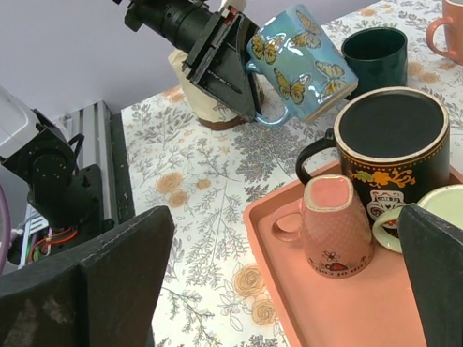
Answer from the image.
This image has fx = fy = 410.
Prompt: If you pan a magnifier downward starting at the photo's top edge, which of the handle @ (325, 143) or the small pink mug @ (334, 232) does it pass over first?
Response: The handle

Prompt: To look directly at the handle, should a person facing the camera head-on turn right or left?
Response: Left

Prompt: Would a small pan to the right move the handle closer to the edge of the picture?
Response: No

